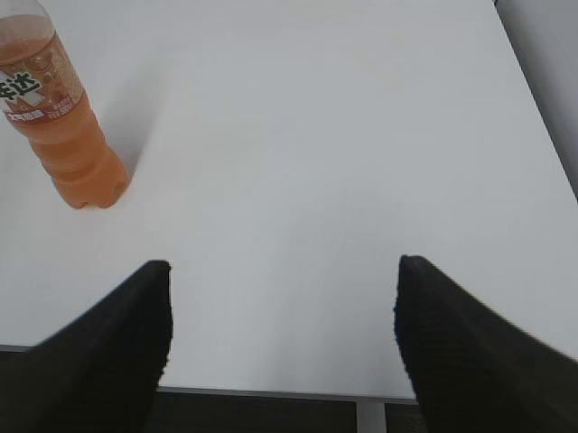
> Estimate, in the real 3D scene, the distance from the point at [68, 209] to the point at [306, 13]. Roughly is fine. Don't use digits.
four hundred eighteen millimetres
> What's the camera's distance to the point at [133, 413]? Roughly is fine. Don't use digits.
ninety-four millimetres
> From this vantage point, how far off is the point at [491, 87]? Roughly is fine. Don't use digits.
five hundred thirty-nine millimetres
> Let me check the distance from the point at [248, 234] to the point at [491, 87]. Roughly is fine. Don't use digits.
three hundred fifty-two millimetres
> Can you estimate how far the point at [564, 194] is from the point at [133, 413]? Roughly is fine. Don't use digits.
four hundred sixty-five millimetres
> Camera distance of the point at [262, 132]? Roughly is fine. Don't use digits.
four hundred ninety-seven millimetres
